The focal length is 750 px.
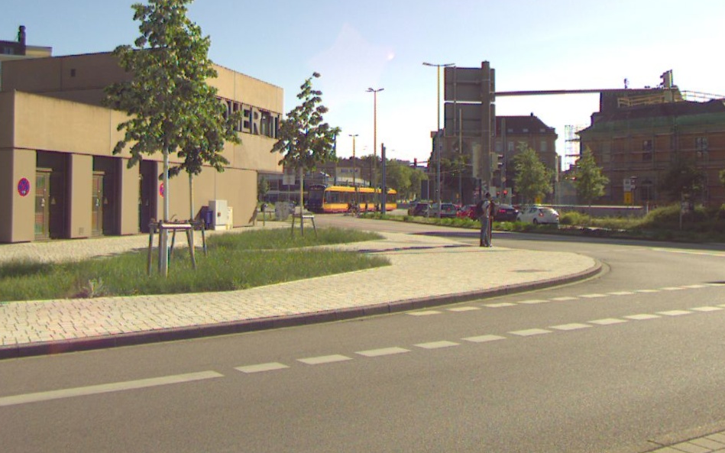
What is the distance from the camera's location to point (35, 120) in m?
22.7

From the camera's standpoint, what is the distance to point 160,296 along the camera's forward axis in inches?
422

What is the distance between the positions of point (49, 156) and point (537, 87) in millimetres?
17268

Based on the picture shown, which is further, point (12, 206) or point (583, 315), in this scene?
point (12, 206)

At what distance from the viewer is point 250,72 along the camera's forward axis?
127 feet

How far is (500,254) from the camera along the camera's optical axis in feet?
63.7

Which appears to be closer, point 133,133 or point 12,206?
point 133,133

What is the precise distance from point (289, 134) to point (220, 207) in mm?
8894

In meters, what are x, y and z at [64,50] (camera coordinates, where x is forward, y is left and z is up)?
(31.58, 13.21, 7.50)

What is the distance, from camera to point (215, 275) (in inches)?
482

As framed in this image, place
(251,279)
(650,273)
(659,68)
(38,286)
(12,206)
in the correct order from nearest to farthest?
(38,286), (251,279), (650,273), (12,206), (659,68)

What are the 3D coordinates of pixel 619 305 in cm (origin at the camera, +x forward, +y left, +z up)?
(1055, -329, -97)

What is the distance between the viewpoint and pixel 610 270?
16.2 m

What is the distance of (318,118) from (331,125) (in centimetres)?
82

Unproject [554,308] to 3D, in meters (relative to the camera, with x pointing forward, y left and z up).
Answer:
(10.19, -2.40, -0.99)

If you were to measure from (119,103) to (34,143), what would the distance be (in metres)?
11.5

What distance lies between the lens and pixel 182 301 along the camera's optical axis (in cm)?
977

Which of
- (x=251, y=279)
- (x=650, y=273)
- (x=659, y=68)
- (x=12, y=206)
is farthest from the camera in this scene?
(x=659, y=68)

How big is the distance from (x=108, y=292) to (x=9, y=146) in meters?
13.2

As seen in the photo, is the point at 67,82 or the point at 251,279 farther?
the point at 67,82

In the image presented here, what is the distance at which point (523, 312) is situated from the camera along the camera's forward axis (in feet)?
32.6

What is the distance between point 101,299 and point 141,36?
4.93m

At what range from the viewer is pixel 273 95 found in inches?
1640
